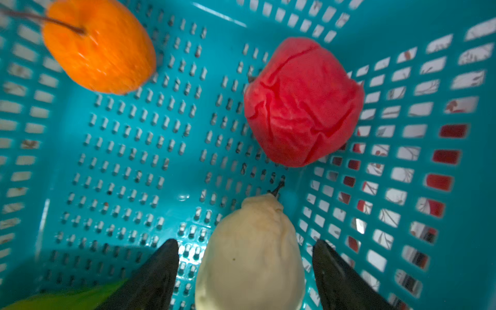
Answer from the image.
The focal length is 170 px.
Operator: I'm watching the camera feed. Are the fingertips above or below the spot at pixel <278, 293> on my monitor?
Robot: The fingertips appear above the spot at pixel <278, 293> in the photo.
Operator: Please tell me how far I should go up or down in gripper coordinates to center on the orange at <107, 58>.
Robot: The up/down offset of the orange at <107, 58> from the tool axis, in the gripper's own frame, is 87 mm up.
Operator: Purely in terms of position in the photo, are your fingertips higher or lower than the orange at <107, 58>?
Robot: The fingertips are lower in the photo.
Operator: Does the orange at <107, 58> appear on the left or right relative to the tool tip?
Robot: To line up with the orange at <107, 58>, the gripper must shift left.
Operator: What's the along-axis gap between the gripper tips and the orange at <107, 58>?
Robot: The forward distance from the fingertips along the tool axis to the orange at <107, 58> is 52 mm.
